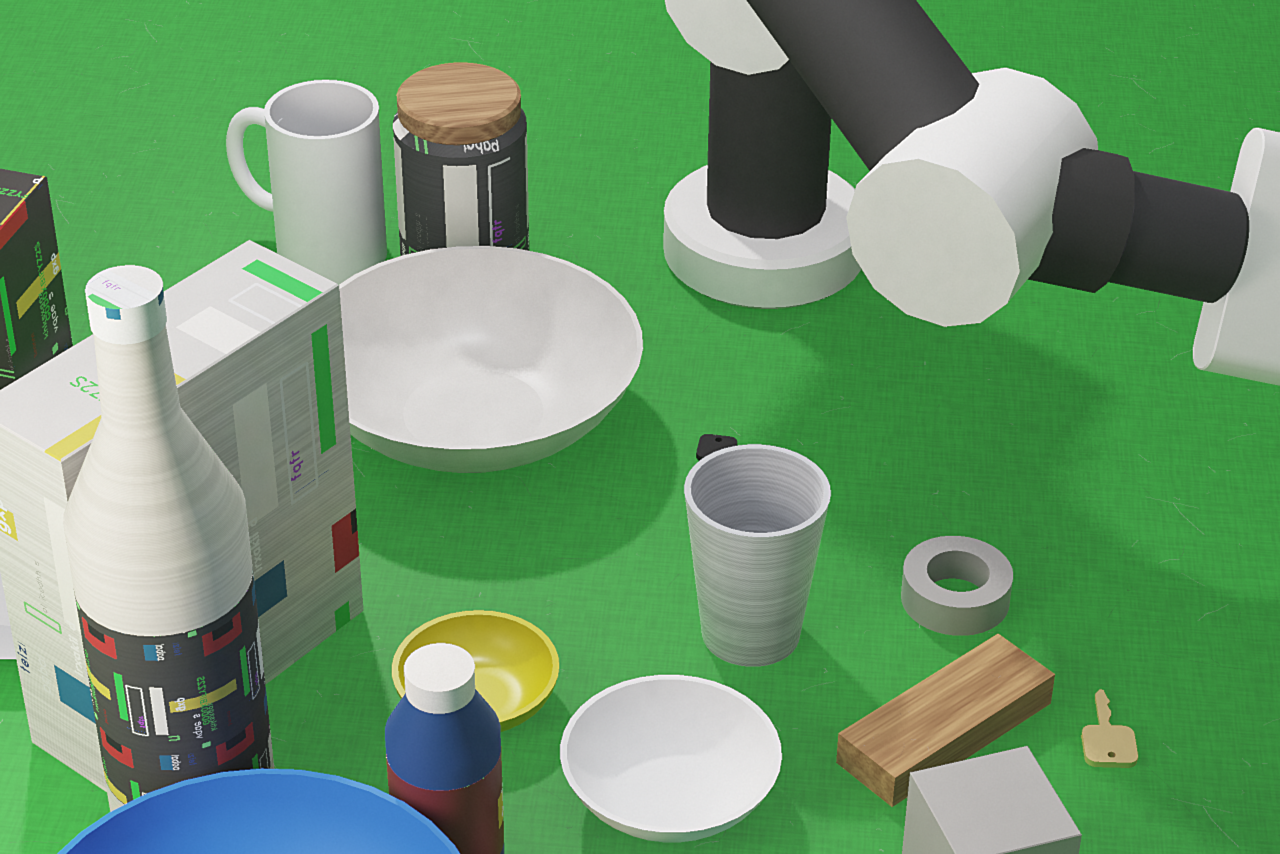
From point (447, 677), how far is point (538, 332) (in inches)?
16.17

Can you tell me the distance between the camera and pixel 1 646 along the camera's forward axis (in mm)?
1293

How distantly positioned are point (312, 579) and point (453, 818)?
187 millimetres

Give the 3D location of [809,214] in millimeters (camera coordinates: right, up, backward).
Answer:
(100, 125, -1547)

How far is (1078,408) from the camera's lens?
147.6cm

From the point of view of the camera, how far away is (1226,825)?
48.24 inches

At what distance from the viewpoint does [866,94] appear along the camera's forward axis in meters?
1.312

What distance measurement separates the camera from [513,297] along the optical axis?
59.36 inches

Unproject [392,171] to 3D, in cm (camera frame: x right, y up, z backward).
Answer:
(-15.6, 16.2, -166.5)

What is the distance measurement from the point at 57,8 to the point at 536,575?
69.0 centimetres

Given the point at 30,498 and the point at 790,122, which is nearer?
the point at 30,498

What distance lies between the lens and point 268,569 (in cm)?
125.7

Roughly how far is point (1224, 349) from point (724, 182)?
13.21 inches

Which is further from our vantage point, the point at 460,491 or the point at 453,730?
the point at 460,491

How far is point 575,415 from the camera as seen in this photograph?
1451 millimetres

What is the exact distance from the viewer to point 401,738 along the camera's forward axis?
1.136 metres

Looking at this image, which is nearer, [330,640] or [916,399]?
[330,640]
